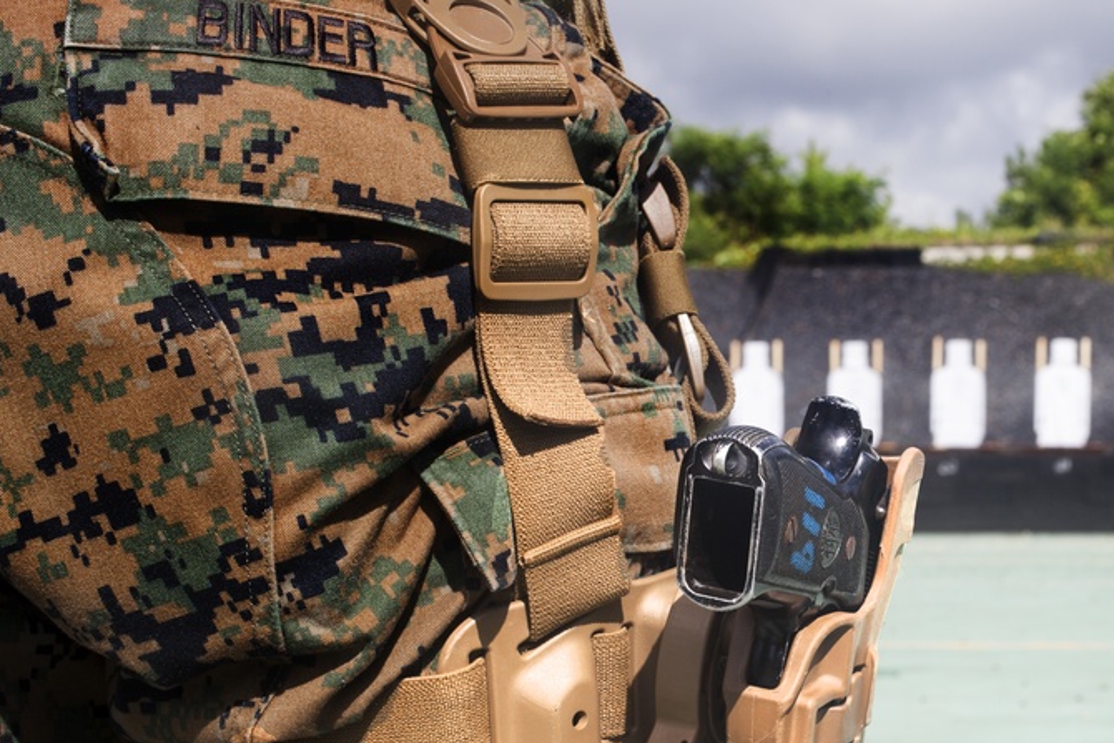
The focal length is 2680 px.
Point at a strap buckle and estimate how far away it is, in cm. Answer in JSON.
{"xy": [489, 241], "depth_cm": 102.6}
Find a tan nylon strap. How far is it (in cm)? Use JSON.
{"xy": [546, 379], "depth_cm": 104.6}
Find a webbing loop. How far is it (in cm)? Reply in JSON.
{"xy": [534, 241], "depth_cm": 102.9}
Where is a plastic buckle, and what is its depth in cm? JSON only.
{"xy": [481, 112], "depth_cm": 103.3}
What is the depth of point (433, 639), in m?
1.04
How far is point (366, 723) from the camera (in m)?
1.04
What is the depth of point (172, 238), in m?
0.98
